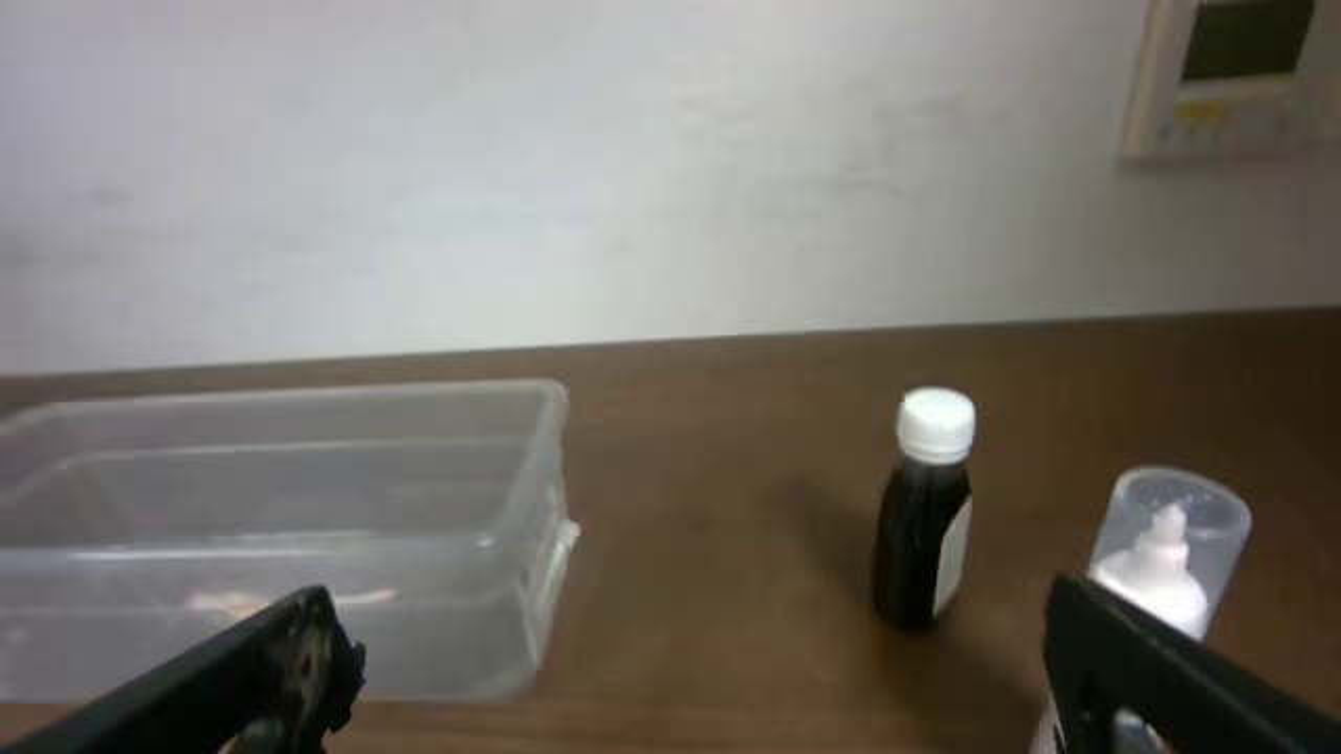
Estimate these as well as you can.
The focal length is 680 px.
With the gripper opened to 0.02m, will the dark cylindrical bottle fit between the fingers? nope
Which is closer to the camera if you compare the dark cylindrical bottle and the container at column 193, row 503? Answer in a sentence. Of the dark cylindrical bottle and the container at column 193, row 503, the camera is closer to the dark cylindrical bottle.
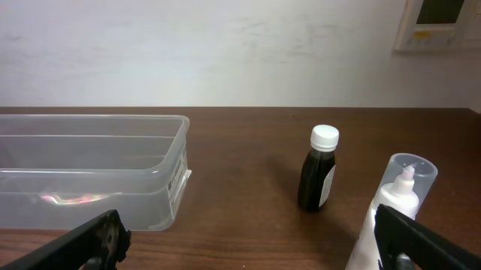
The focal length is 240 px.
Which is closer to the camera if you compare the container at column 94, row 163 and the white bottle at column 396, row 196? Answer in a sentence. Of the container at column 94, row 163 and the white bottle at column 396, row 196, the camera is closer to the white bottle.
